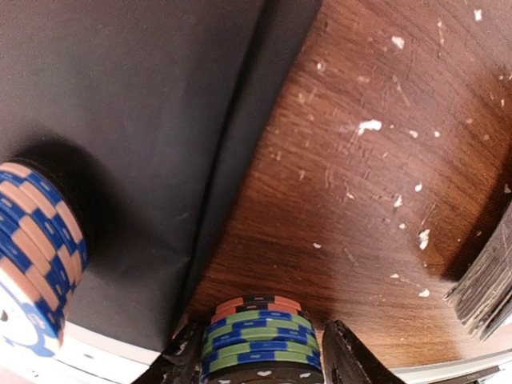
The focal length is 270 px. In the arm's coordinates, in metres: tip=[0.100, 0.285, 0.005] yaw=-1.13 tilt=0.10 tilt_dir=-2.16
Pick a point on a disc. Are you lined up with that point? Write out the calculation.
Disc: pixel (270, 372)
Where the gripper would land: (263, 333)
Offset right in the image ≈ 0.001 m
Offset up in the image ≈ 0.017 m (measured in the arm's xy plane; from this camera angle, the point appears below the landing spot)
Image right, in the arm's axes = (cos(yaw), sin(yaw)) = (cos(-1.13), sin(-1.13)) = (0.427, -0.904)
Image up, in the arm's axes = (-sin(yaw), cos(yaw)) = (0.904, 0.427)
Move = offset right × image right + offset up × image up = 0.001 × (0.427, -0.904) + 0.017 × (0.904, 0.427) = (0.016, 0.006) m
Goal = tip + move = (0.100, 0.285) + (0.016, 0.006) = (0.116, 0.291) m
Length of the move = √(0.016² + 0.006²) = 0.017 m
Lined up (within 0.02 m)? 0.017 < 0.02, so yes
